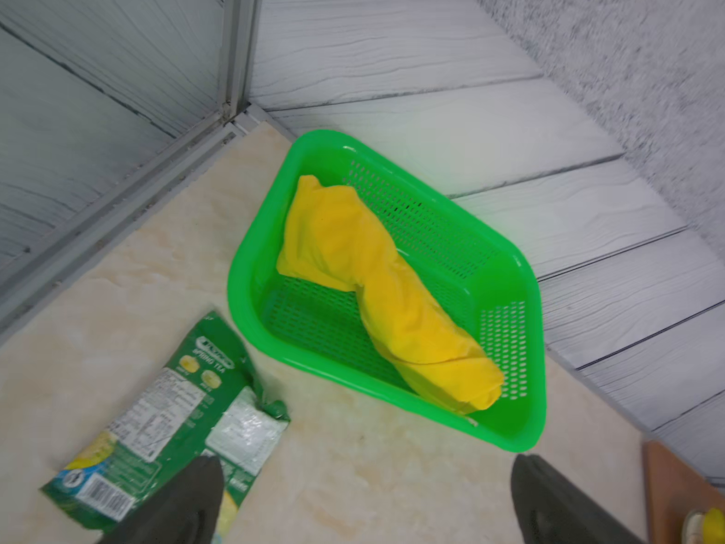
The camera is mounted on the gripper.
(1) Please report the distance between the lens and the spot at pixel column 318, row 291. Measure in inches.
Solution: 15.2in
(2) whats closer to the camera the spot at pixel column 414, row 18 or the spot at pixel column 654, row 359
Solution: The spot at pixel column 414, row 18
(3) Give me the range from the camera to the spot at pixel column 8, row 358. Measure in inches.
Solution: 9.3in
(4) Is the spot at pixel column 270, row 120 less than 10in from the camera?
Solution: No
